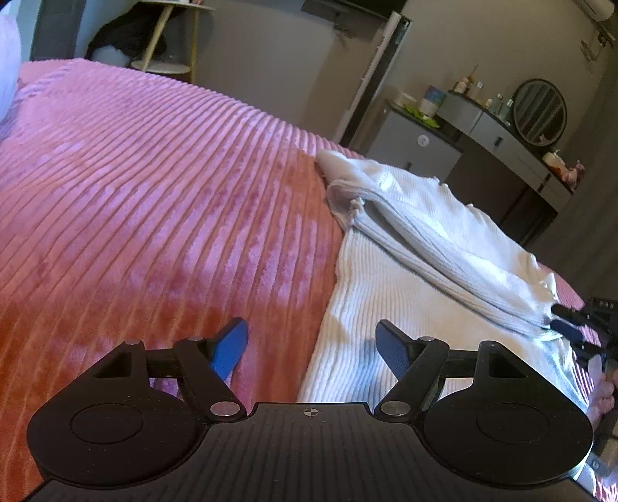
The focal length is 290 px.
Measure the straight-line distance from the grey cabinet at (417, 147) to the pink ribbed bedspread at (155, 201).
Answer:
127.8 cm
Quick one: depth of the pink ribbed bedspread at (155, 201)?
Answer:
19.0 cm
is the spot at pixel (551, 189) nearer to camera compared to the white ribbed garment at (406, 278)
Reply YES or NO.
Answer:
NO
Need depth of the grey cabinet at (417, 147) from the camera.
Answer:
121.3 cm
